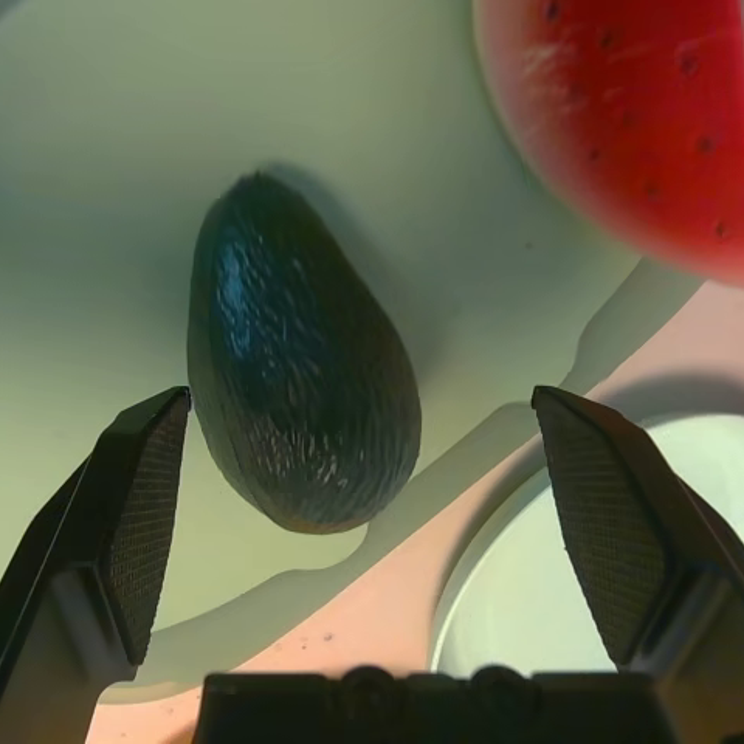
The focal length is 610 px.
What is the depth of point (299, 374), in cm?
14.4
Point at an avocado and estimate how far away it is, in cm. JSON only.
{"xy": [299, 368], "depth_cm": 14.4}
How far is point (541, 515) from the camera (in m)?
0.221
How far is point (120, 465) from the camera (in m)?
0.097
